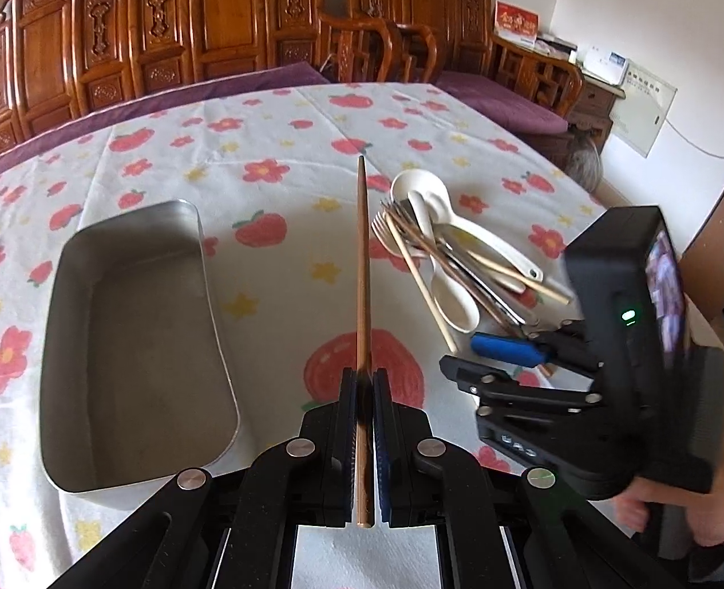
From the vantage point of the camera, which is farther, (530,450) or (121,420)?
(121,420)

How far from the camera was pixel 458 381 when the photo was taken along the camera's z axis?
0.212m

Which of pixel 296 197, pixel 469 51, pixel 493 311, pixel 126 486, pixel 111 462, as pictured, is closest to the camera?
pixel 126 486

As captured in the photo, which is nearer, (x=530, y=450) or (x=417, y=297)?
(x=530, y=450)

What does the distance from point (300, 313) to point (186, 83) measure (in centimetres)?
116.0

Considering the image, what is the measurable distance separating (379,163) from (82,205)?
37.9 centimetres

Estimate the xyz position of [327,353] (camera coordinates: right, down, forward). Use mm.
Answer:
(-23, 40, 237)

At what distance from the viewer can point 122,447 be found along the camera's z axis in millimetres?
171

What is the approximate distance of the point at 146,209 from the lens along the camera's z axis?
24.0 cm

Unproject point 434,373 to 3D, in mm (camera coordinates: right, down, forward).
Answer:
(50, 55, 235)

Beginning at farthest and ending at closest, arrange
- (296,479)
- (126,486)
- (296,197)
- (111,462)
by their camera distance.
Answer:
1. (296,197)
2. (111,462)
3. (126,486)
4. (296,479)

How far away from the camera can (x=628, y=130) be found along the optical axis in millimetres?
1251

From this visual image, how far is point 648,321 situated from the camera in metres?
0.087

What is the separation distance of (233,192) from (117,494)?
30.8 centimetres

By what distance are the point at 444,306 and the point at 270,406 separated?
0.152m

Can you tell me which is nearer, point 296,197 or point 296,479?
point 296,479

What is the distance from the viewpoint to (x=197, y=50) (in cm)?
89.1

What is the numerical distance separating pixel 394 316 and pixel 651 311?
192 mm

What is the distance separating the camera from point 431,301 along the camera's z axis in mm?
268

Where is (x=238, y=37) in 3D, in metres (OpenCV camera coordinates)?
(-0.430, -0.885, 0.924)

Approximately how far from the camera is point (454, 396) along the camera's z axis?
0.224m

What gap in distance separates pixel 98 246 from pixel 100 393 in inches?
4.86

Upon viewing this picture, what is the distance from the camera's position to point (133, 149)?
1.338 feet
